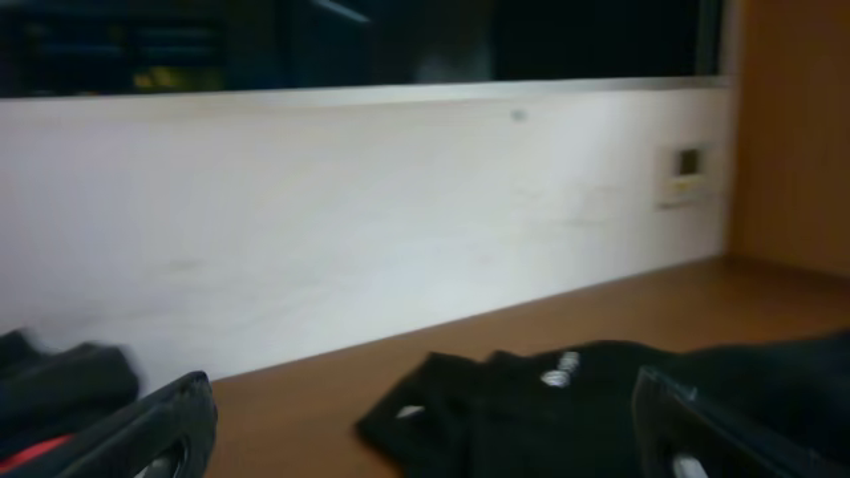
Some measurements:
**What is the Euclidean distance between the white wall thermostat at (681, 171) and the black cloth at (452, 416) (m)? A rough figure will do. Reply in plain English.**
The white wall thermostat at (681, 171) and the black cloth at (452, 416) are 0.74 metres apart.

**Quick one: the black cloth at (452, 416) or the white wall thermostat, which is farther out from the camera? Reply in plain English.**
Seen from the camera, of the white wall thermostat and the black cloth at (452, 416) the further one is the white wall thermostat.

